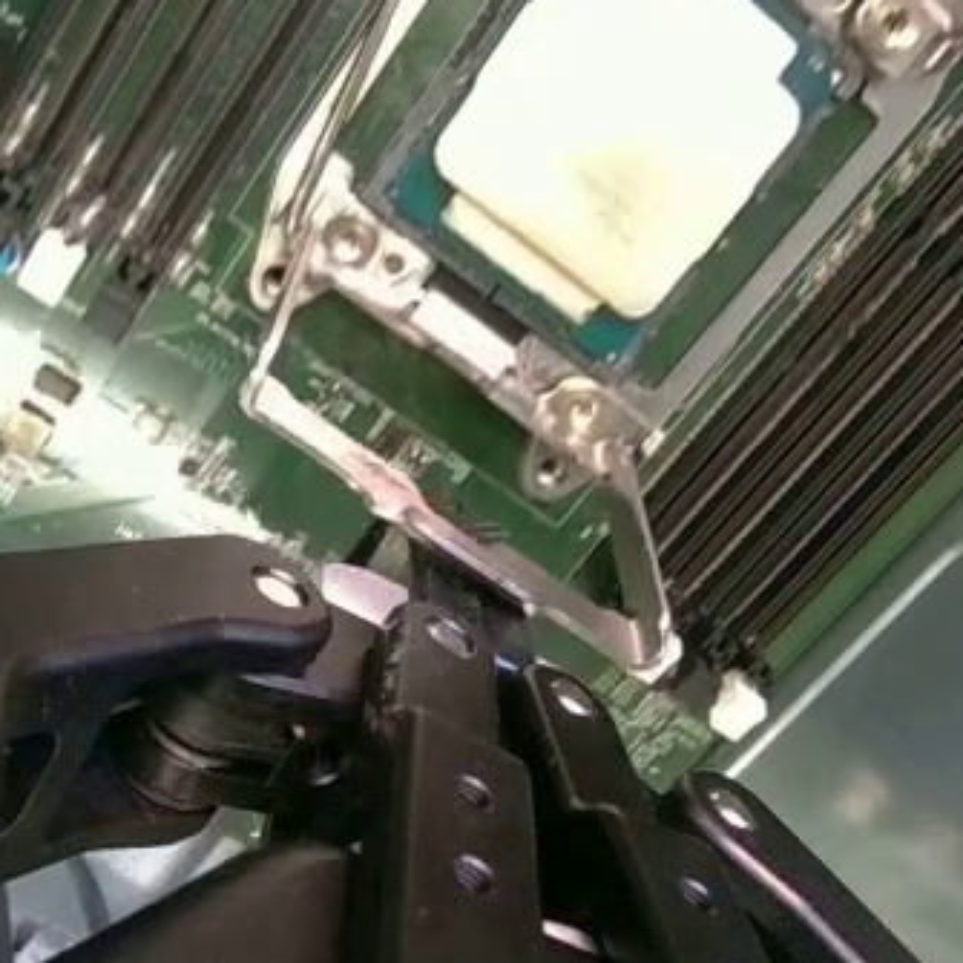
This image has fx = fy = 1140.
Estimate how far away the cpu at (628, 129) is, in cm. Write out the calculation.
True size ≈ 4.3 cm
Endpoints: (506, 36), (734, 211)
Size in pixels = √((734 - 506)² + (211 - 36)²) = 287 px
Depth = focal length · true size / size in pixels = 1140 · 4.3 / 287 = 17.1 cm
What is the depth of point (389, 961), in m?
0.07
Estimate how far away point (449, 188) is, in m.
0.17
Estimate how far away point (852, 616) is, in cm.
21.2
